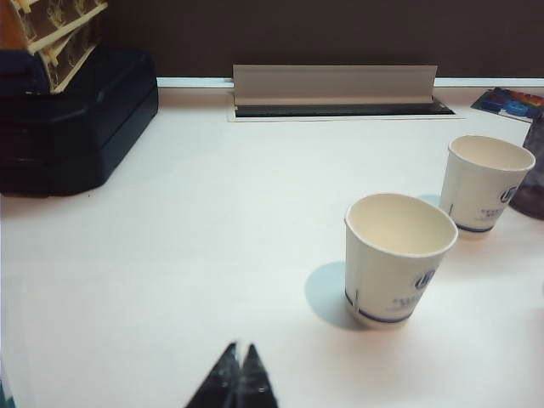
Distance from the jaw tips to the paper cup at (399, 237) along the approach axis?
Close to 19.2cm.
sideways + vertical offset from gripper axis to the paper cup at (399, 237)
Move the gripper 10.3cm to the right and 9.2cm down.
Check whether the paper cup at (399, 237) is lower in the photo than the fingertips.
No.
